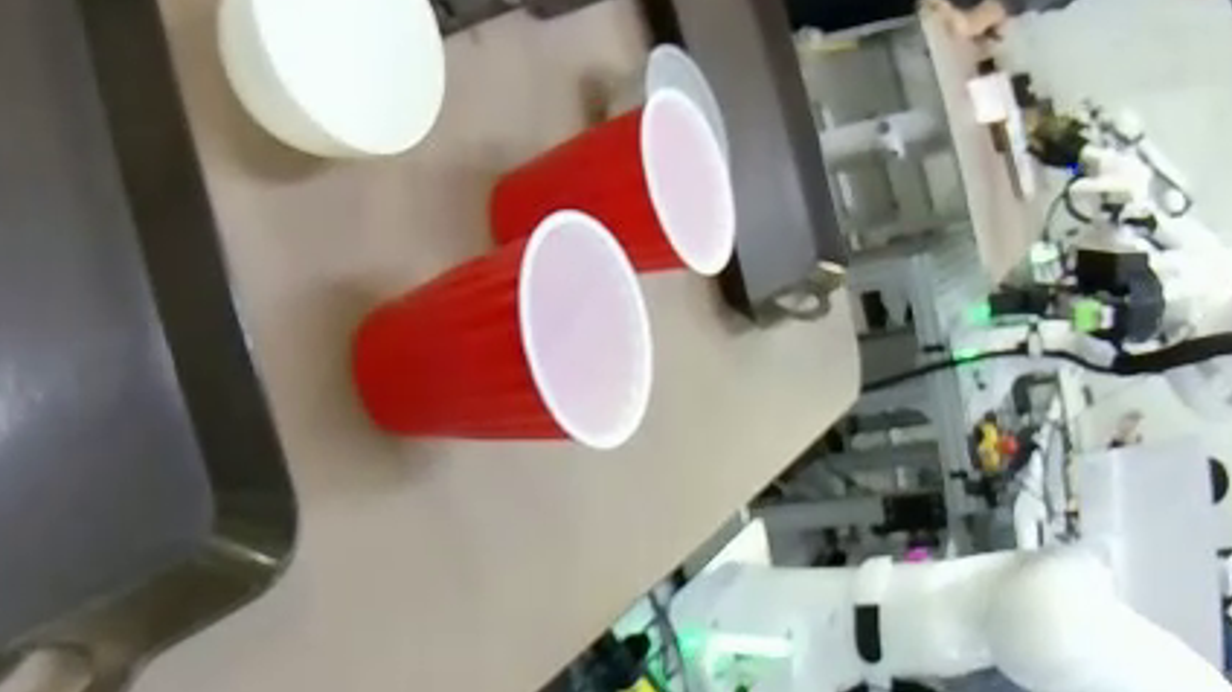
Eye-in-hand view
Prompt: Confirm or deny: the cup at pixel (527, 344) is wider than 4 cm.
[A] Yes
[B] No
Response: A

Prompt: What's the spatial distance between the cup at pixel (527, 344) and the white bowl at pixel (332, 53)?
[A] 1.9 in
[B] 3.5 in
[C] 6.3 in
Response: C

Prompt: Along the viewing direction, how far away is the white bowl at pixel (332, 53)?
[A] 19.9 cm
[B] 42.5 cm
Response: B

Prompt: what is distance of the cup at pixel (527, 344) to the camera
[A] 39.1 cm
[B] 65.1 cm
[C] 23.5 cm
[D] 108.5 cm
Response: A

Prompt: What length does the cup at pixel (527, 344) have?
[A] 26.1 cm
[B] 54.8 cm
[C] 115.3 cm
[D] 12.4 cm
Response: D

